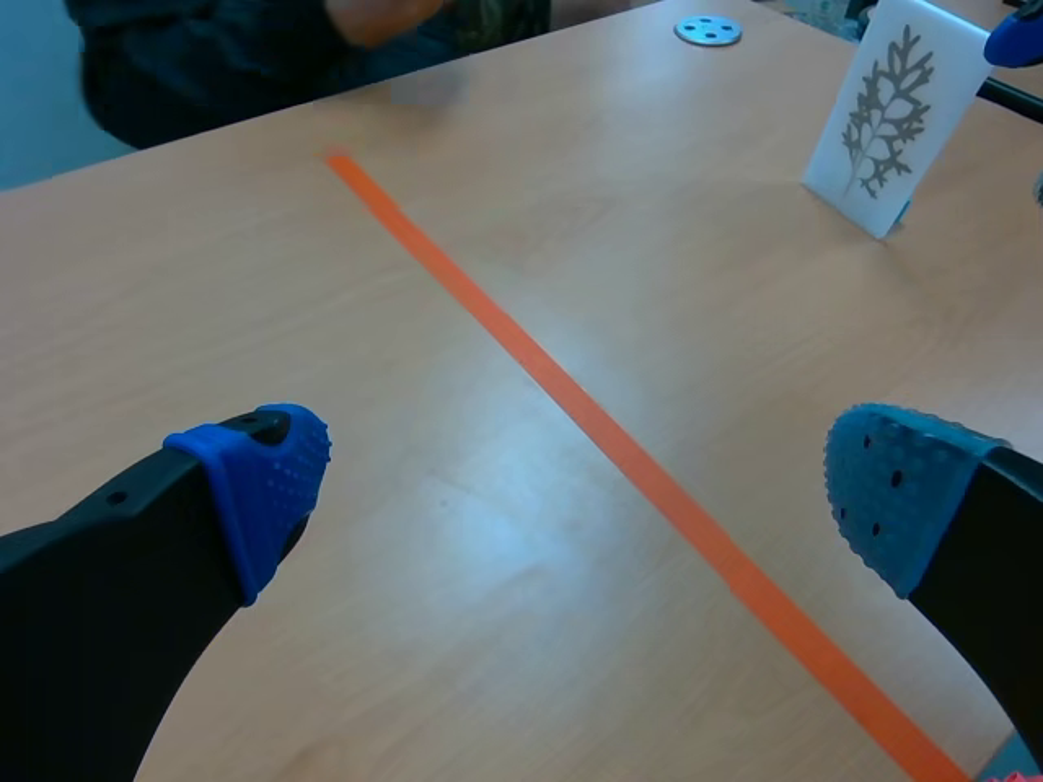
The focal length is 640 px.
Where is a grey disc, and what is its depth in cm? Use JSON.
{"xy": [704, 31], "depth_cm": 72.9}
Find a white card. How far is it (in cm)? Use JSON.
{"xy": [918, 72], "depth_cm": 42.8}
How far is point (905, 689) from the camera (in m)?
0.28
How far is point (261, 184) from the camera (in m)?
0.52
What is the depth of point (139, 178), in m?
0.52
